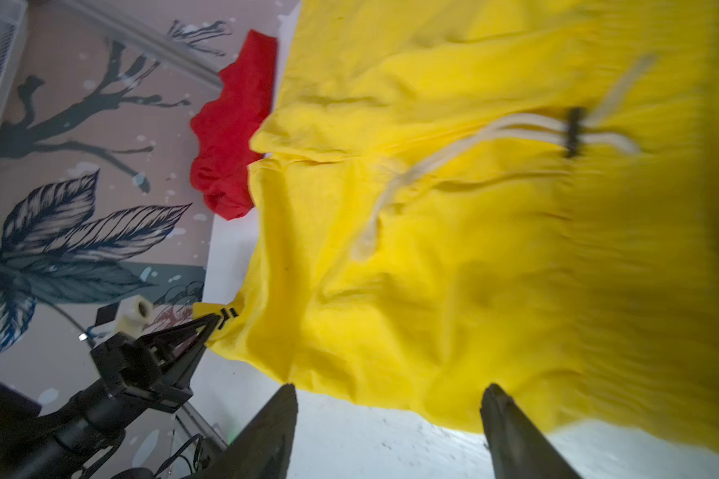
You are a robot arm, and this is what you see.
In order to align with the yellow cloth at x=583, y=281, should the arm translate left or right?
Right for the yellow cloth at x=583, y=281.
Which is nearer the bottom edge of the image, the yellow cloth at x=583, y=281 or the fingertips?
The fingertips are nearer the bottom of the image than the yellow cloth at x=583, y=281.
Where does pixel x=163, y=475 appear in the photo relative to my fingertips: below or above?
In the photo, pixel x=163, y=475 is below the fingertips.
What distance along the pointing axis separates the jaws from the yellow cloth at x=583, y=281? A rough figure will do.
0.06 m from the fingertips.
